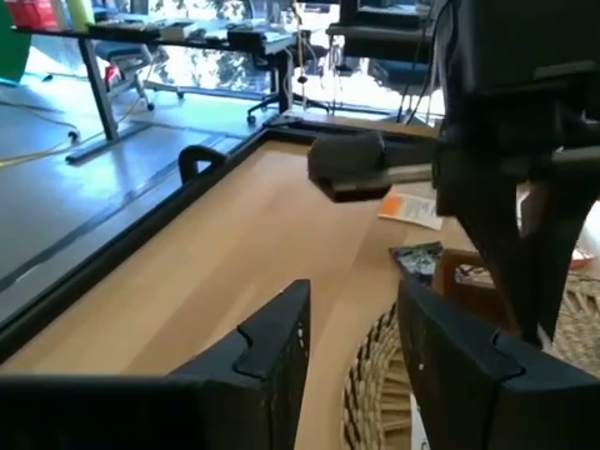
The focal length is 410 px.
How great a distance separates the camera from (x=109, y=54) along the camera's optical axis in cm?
320.8

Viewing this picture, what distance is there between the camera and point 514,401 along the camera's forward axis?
0.059m

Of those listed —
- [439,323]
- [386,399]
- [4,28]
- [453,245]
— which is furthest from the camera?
[4,28]

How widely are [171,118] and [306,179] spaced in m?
3.012

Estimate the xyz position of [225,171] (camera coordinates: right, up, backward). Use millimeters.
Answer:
(-114, 82, -633)

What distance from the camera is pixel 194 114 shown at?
342.4cm

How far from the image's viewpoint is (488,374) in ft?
0.215

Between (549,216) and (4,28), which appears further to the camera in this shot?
(4,28)

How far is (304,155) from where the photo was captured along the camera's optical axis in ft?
2.288

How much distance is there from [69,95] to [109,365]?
13.363 feet

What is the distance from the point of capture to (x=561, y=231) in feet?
0.527

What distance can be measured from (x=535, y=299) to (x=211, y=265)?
345 mm

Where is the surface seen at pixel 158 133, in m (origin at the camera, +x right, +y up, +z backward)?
(-1.054, 0.683, -3.069)

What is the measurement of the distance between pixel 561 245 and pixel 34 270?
2011 millimetres

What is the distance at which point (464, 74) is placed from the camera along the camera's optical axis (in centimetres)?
15.5

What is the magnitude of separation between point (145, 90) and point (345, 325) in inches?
153.27

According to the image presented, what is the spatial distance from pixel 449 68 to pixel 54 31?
246.1cm

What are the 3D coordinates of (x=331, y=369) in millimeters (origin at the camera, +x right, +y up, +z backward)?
(27, -119, -332)

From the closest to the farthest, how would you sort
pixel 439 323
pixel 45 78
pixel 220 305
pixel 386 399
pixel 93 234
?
1. pixel 439 323
2. pixel 386 399
3. pixel 220 305
4. pixel 93 234
5. pixel 45 78

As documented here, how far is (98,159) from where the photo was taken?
8.789ft

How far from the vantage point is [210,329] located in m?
0.371

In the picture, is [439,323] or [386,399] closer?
[439,323]

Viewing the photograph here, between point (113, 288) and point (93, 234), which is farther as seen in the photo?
point (93, 234)
